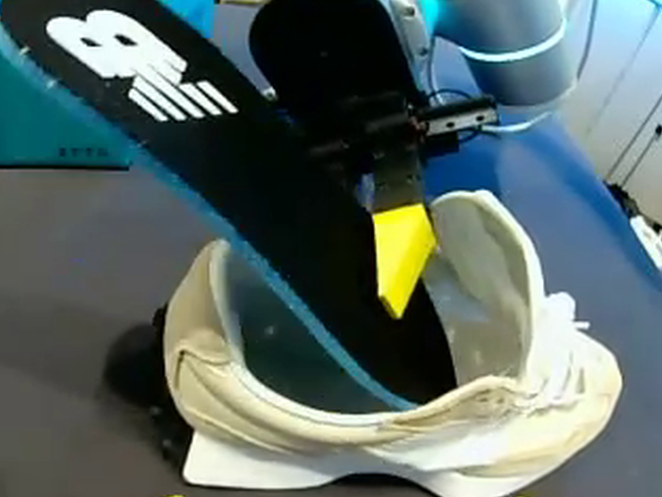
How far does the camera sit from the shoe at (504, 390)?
About 163 mm

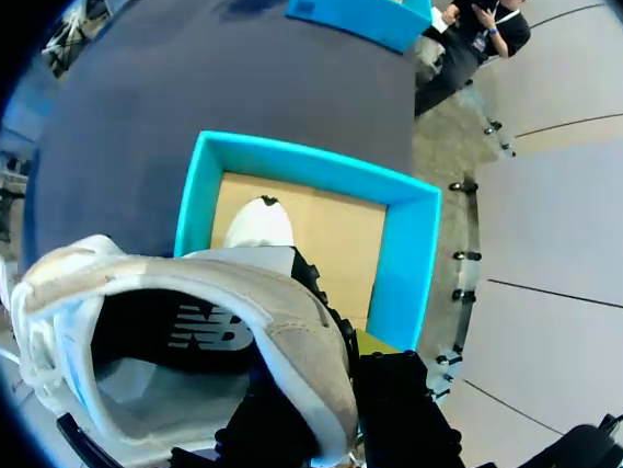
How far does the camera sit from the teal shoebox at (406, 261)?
About 314 mm

